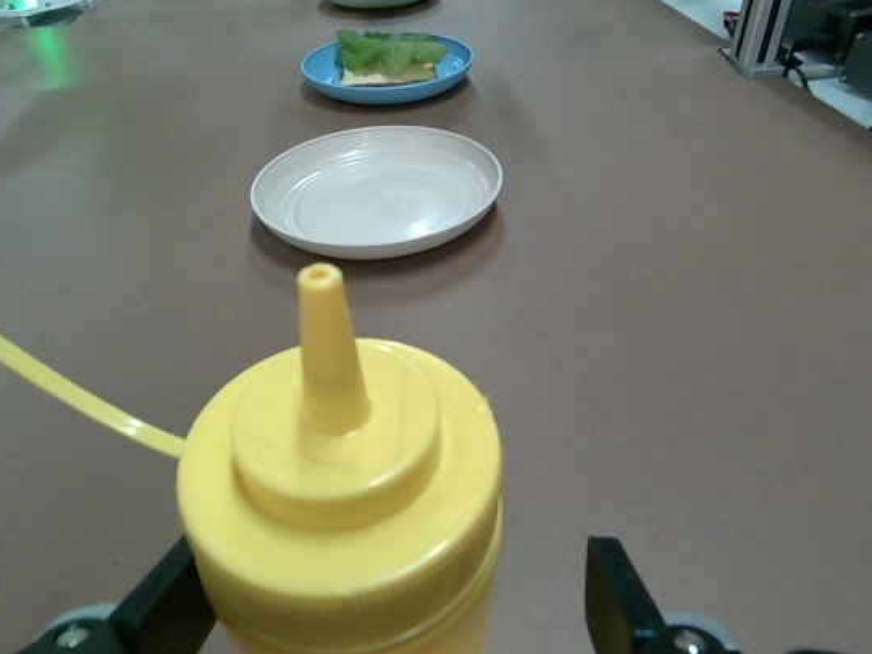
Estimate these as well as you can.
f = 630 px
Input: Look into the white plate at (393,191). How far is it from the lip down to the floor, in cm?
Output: 1.8
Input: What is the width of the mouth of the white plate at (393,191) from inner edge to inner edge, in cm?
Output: 19.2
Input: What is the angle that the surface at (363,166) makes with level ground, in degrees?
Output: 6
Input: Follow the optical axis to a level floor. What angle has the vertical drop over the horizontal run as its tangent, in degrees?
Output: 41
